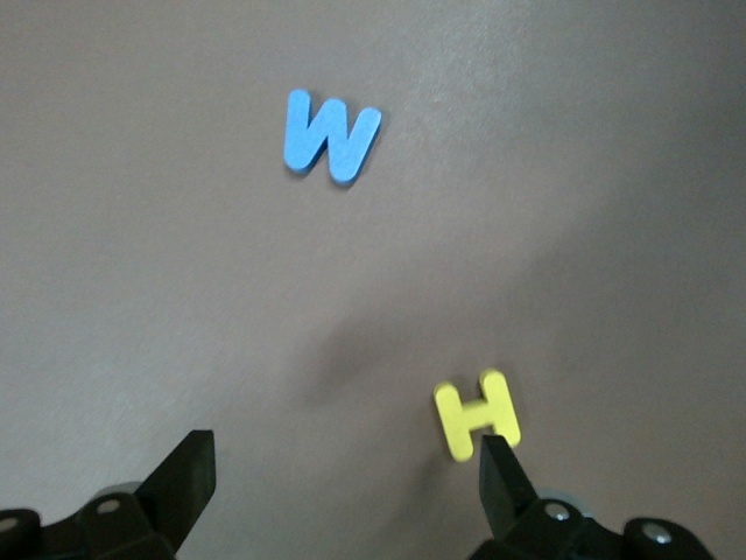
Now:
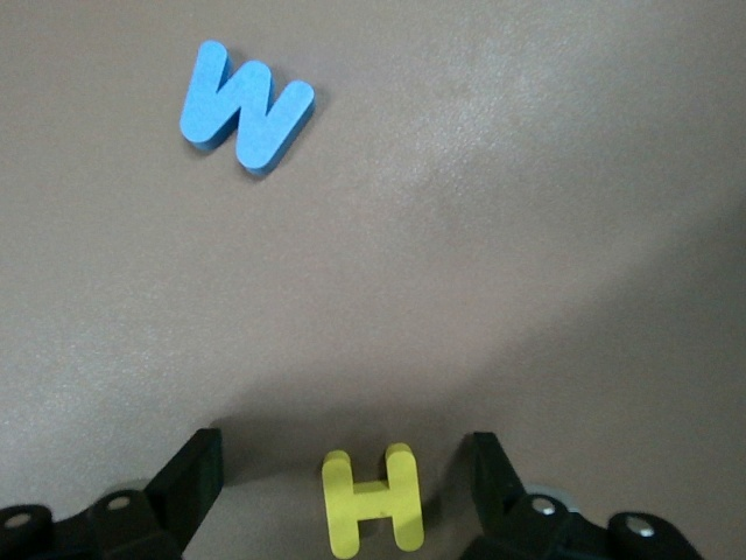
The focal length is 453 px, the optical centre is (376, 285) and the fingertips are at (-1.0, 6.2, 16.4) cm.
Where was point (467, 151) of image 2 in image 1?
[503, 137]
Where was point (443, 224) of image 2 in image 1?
[494, 196]
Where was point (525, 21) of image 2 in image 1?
[531, 26]
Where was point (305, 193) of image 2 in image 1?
[384, 191]
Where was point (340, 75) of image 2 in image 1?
[397, 96]
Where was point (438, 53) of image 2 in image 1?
[468, 64]
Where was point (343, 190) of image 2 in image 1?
[412, 185]
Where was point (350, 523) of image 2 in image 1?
[463, 433]
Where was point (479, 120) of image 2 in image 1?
[509, 111]
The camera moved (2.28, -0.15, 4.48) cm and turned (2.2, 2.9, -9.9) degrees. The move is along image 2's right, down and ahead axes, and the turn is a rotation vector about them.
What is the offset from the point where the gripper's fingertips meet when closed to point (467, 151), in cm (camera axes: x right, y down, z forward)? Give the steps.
Same point in image 1: (503, 137)
Lens distortion: small
With the camera's turn undone = (503, 137) rotated by (-2.2, -2.9, 9.9) degrees = (499, 179)
Parallax in x = 499 - 467 = 32 px
Pixels from centre = 499 - 376 = 123 px
Depth = (focal length × move right - pixels from centre × move ahead) / parallax = (453 × 2.28 - 123 × 4.48) / 32 = (1032.84 - 551.04) / 32 = 481.8 / 32 = 15.1 cm
Right of the camera = (x - centre x) × depth / focal length = (467 - 376) × 15.1 / 453 = 3.0 cm
Down from the camera = (y - centre y) × depth / focal length = (151 - 285) × 15.1 / 453 = -4.5 cm
From the fingertips = (right, down, depth) - fingertips = (3.0, -4.5, 15.1) - (-1.0, 6.2, 16.4) = (4.0, -10.7, -1.3) cm
If I closed now, would that point be between the fingertips? no
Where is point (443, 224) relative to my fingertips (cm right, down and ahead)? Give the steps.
Same point in image 1: (494, 196)
Lens distortion: small
With the camera's turn undone = (494, 196) rotated by (-2.2, -2.9, 9.9) degrees = (481, 234)
Parallax in x = 481 - 443 = 38 px
Pixels from centre = 481 - 376 = 105 px
Depth = (focal length × move right - pixels from centre × move ahead) / parallax = (453 × 2.28 - 105 × 4.48) / 38 = (1032.84 - 470.4) / 38 = 562.44 / 38 = 14.8 cm
Right of the camera = (x - centre x) × depth / focal length = (443 - 376) × 14.8 / 453 = 2.2 cm
Down from the camera = (y - centre y) × depth / focal length = (224 - 285) × 14.8 / 453 = -2.0 cm
From the fingertips = (right, down, depth) - fingertips = (2.2, -2.0, 14.8) - (-1.0, 6.2, 16.4) = (3.2, -8.2, -1.6) cm
If I closed now, would that point be between the fingertips? no
